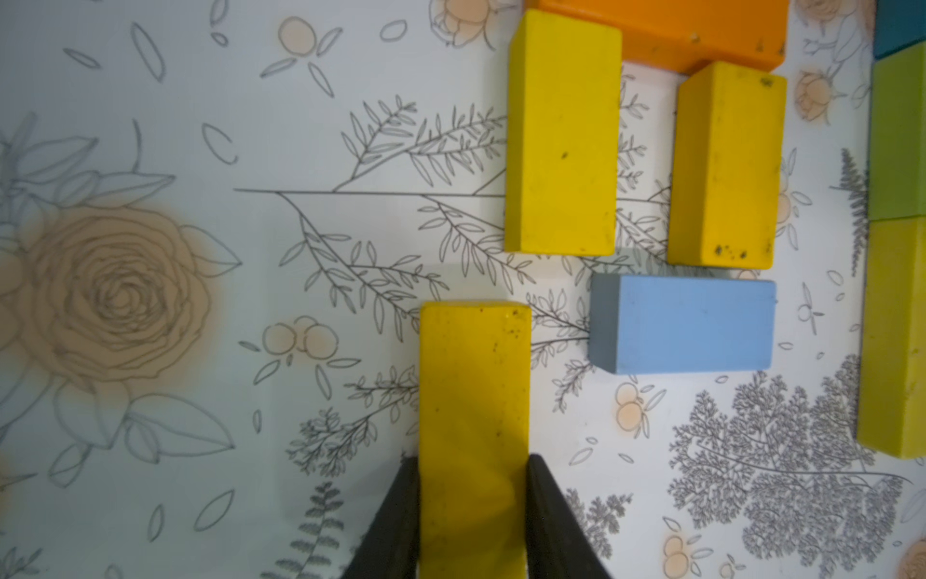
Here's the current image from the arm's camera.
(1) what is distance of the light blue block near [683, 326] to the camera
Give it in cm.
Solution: 10.1
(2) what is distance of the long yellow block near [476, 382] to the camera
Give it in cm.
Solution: 8.4
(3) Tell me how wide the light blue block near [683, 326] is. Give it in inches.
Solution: 1.1
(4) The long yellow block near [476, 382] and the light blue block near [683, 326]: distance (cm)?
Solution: 6.8
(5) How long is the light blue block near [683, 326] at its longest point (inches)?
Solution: 2.4
